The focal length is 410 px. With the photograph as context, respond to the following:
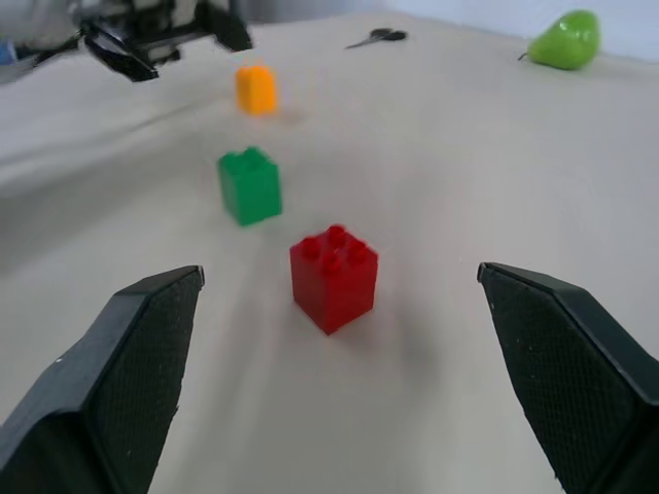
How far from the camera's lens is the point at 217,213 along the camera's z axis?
0.279 m

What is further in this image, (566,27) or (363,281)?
(566,27)

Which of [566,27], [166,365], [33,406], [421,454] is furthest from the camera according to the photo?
[566,27]

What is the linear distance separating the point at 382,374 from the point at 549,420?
11.1 centimetres

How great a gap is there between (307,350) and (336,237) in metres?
0.055

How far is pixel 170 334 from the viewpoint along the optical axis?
0.081 m

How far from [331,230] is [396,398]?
79 mm

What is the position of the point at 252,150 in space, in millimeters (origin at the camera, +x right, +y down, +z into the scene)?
(-46, -62, 263)

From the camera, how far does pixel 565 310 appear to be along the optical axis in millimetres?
70

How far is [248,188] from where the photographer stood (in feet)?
0.810

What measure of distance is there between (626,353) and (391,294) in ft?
0.513

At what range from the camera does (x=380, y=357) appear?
0.615 feet

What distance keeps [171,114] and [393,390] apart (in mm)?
366

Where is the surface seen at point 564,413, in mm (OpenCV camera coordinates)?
(41, 29, 69)

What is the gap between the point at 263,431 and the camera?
0.526 ft

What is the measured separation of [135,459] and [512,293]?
7.9 centimetres

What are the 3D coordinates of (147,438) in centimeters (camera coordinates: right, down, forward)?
(-3.0, 3.3, 6.9)

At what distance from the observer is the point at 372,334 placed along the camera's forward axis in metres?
0.198

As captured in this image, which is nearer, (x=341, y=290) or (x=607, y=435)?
(x=607, y=435)

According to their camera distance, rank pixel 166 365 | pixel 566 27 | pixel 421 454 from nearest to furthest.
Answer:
pixel 166 365 → pixel 421 454 → pixel 566 27

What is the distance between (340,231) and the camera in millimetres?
187

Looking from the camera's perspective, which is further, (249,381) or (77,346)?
(249,381)

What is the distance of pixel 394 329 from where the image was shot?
0.655ft
